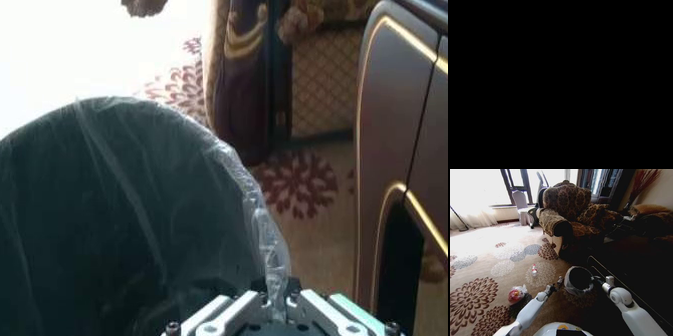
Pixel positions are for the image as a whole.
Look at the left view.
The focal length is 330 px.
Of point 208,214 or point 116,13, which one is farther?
point 116,13

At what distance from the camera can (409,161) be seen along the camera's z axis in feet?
0.867

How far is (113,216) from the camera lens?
10.40 inches

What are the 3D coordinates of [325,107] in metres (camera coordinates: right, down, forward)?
(0.258, -0.114, 0.818)

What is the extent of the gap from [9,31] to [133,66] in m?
0.919

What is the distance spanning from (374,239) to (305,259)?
0.323m

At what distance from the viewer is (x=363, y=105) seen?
1.102 ft

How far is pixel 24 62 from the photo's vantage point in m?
1.511

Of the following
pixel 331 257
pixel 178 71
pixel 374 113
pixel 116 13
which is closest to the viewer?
pixel 374 113

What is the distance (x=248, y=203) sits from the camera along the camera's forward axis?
0.647 ft

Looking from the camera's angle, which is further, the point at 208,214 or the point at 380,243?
the point at 380,243

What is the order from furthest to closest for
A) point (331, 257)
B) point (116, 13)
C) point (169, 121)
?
point (116, 13)
point (331, 257)
point (169, 121)

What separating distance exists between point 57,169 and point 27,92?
4.090ft

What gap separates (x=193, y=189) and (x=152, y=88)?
3.449 ft

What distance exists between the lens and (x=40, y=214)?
0.821ft

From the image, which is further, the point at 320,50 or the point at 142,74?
the point at 142,74

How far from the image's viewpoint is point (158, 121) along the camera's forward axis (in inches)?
9.40

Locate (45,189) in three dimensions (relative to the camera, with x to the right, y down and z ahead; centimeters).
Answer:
(-12.8, 1.2, 24.8)

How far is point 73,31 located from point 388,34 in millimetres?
1785

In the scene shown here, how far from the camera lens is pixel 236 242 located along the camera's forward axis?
0.230m

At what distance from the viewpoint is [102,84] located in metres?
1.312

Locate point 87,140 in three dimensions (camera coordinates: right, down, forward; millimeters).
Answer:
(-98, -14, 248)

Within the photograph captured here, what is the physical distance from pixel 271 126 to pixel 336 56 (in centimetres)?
19.8
